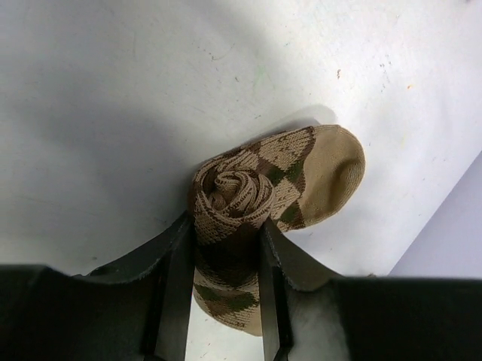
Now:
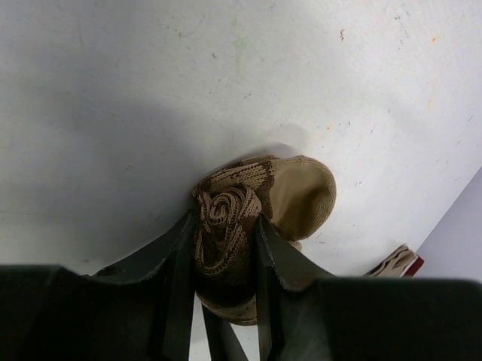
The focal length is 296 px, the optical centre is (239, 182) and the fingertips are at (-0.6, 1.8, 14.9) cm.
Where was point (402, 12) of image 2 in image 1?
[386, 61]
